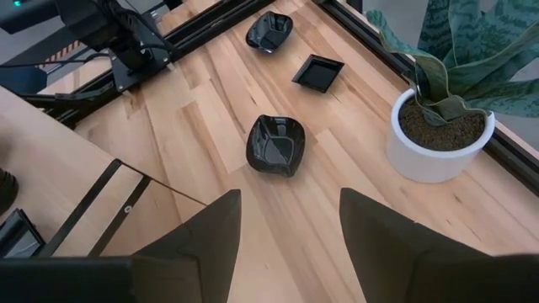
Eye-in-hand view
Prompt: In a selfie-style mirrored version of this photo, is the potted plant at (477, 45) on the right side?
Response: no

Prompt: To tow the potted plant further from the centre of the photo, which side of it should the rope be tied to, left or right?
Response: right

